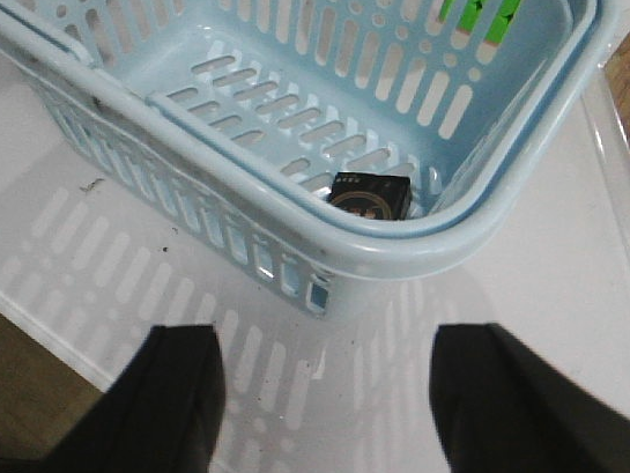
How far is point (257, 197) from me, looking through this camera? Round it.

21 centimeters.

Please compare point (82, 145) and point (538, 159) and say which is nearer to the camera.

Point (538, 159).

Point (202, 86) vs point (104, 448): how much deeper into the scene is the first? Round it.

37 centimeters.

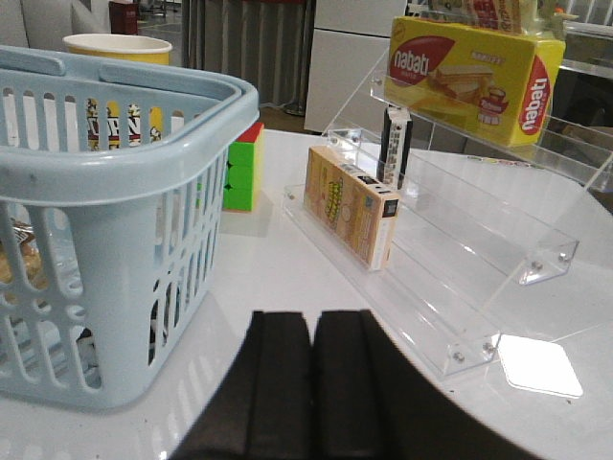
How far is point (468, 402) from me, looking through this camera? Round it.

35 centimeters.

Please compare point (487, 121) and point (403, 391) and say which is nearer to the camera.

Point (403, 391).

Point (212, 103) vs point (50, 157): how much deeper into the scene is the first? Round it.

19 centimeters.

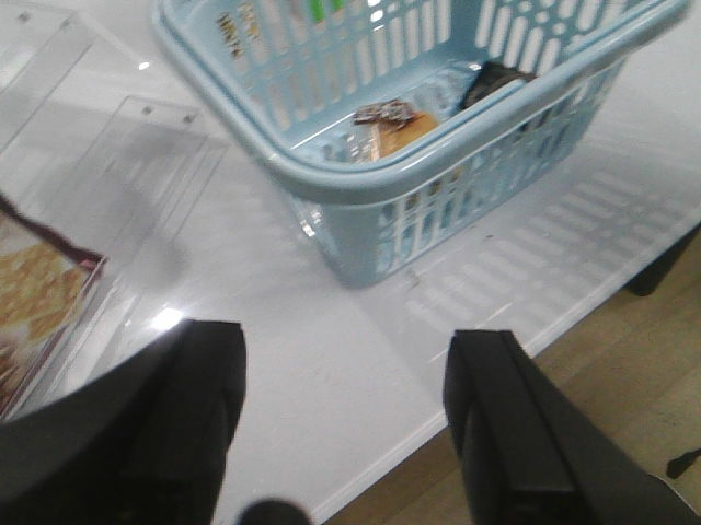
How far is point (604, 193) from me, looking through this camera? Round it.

47 centimeters.

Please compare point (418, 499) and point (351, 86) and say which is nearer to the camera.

Point (351, 86).

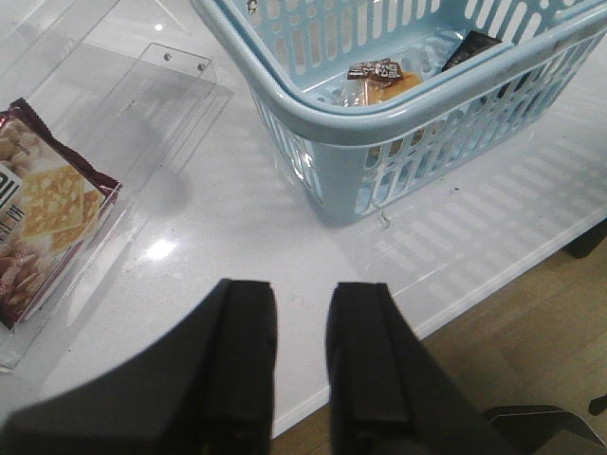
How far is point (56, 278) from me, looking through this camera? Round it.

41 centimeters.

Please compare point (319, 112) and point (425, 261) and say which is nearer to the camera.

Point (319, 112).

